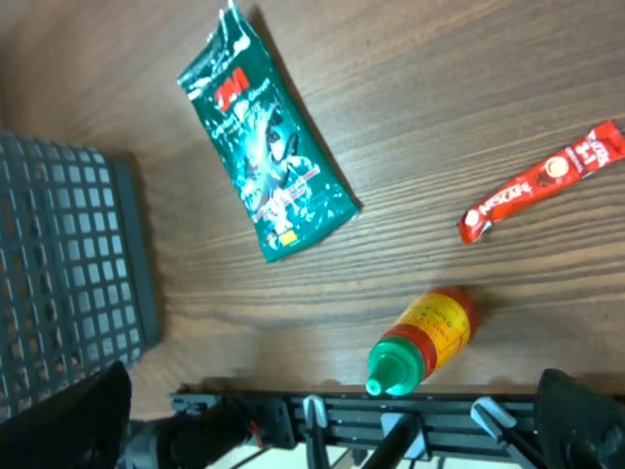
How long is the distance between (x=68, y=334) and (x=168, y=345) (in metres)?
0.157

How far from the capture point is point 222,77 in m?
0.540

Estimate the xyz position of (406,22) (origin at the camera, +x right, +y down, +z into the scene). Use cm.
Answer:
(9.5, -21.2, 41.5)

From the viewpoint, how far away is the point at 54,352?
0.544 meters

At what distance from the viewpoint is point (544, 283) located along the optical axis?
1.213ft

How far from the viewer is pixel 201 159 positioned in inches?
23.49

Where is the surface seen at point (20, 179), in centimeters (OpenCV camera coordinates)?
(-36.3, -6.9, 53.9)

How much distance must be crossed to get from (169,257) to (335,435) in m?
0.357

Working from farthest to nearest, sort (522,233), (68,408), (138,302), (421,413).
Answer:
(138,302), (421,413), (522,233), (68,408)

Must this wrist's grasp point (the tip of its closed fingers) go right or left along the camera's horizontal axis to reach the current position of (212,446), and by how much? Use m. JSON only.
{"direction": "left", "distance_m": 0.118}

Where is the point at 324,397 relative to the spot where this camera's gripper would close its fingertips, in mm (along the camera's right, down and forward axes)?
(11, 159, 404)

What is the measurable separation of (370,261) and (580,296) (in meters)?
0.203

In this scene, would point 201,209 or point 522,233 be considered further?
point 201,209

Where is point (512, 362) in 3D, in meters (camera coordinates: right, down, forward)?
(0.191, 0.122, 0.393)

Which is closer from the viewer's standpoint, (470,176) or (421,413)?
(470,176)

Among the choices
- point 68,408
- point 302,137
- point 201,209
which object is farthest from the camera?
point 201,209

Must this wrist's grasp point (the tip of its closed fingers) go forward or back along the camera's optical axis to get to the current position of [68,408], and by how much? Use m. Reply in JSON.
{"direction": "back", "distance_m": 0.020}

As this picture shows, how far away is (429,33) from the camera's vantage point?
404mm

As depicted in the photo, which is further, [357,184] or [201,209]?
[201,209]

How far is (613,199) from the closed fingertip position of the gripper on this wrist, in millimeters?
348

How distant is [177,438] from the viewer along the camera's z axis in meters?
0.460

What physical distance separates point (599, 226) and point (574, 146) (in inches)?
2.76

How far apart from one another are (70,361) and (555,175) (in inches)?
23.62

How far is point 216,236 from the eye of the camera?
59.7 cm

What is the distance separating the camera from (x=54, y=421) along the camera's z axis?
2.82 inches

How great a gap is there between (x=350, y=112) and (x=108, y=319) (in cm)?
44.5

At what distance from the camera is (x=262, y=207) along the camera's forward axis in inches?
20.27
